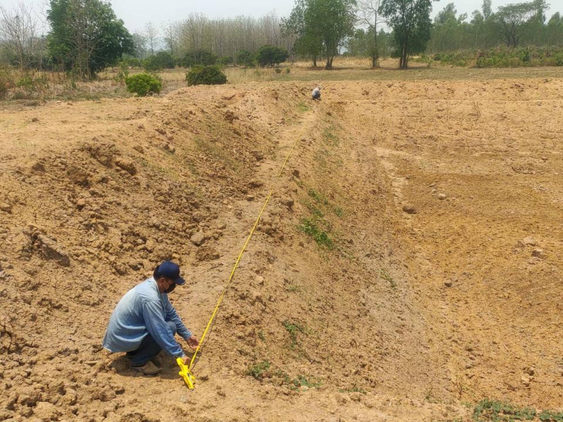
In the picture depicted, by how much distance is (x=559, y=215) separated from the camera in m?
10.3

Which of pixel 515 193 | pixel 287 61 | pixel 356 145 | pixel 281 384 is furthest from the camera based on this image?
pixel 287 61

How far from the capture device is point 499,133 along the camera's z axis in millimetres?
16339

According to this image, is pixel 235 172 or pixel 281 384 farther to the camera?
pixel 235 172

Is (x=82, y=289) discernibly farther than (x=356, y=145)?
No

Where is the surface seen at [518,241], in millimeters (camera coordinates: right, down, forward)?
(4677, 607, 9052)

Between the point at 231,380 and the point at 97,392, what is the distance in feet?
3.71

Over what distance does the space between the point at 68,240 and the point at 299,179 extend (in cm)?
514

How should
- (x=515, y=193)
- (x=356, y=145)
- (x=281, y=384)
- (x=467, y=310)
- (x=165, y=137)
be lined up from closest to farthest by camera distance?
(x=281, y=384) < (x=467, y=310) < (x=165, y=137) < (x=515, y=193) < (x=356, y=145)

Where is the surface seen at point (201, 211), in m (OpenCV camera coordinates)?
(-1.29, 0.01, 7.61)

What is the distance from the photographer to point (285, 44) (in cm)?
5024

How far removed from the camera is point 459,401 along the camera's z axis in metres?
5.31

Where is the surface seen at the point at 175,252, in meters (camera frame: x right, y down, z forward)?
(-1.45, 0.57, 6.47)

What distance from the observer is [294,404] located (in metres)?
4.13

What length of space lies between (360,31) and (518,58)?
1484cm

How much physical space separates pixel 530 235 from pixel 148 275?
7547mm

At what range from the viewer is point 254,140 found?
37.6 feet

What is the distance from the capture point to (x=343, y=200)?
10304mm

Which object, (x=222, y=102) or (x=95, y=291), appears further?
(x=222, y=102)

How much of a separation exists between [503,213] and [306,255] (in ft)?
18.7

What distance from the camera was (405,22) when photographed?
32826 millimetres

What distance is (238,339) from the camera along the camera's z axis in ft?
16.1

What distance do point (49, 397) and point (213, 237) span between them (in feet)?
11.8
